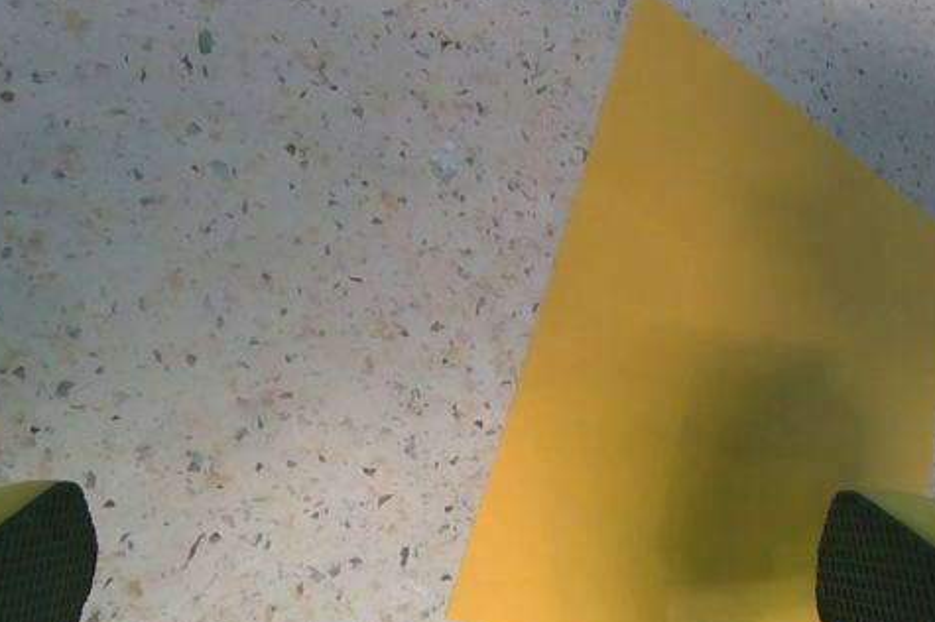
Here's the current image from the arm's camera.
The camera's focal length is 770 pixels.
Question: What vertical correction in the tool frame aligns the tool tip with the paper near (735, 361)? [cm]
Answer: Down by 7.0 centimeters.

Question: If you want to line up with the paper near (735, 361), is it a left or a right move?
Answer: Right.

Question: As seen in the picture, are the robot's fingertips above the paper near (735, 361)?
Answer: No.

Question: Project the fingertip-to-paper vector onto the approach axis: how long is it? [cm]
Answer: 13.1 centimeters.

